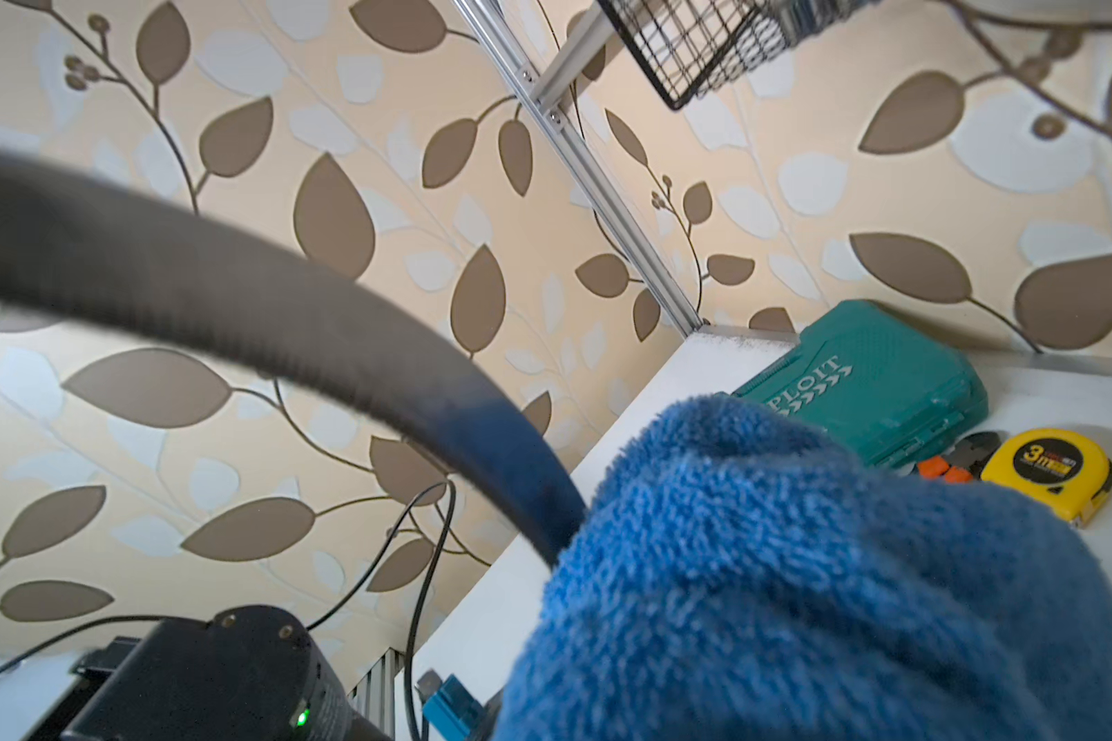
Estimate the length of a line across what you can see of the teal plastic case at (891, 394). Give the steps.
Physical size ≈ 17.0 cm
Edges: (797, 346), (964, 432)
Apparent size = √((964 − 797)² + (432 − 346)²) = 188 px
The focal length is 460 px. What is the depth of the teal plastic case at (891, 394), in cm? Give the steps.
Depth = focal length × physical size / apparent size = 460 × 17.0 / 188 = 41.6 cm
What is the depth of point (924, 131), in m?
0.349
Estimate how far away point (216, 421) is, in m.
0.631
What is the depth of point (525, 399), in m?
0.798
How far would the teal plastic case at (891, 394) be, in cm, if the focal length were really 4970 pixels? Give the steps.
Depth = focal length × physical size / apparent size = 4970 × 17.0 / 188 = 449.4 cm
